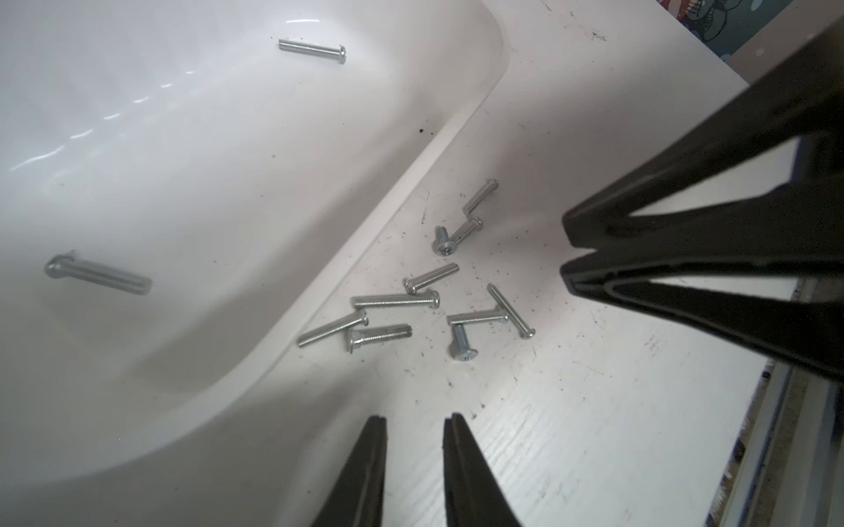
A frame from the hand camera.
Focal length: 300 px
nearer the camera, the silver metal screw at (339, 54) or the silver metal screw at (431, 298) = The silver metal screw at (431, 298)
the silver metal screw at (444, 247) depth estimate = 17 cm
